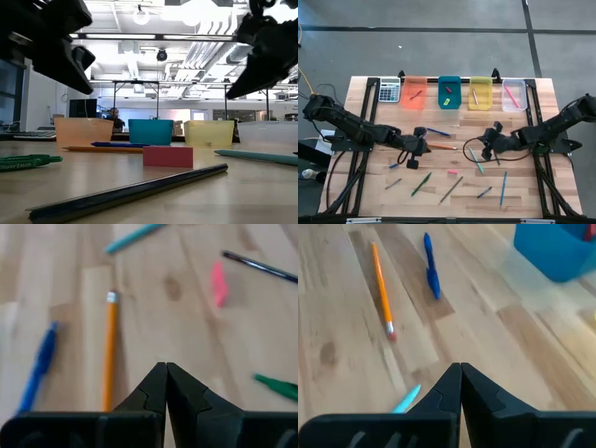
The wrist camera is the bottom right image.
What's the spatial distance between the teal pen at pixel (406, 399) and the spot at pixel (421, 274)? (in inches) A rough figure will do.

About 7 inches.

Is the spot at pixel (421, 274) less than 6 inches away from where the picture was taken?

No

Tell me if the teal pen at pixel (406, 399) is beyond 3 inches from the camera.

Yes

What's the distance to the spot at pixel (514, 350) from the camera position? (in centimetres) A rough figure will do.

That's 22 centimetres.

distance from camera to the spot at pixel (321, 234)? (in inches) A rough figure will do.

Maybe 13 inches.

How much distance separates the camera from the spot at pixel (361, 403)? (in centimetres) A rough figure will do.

It's 19 centimetres away.

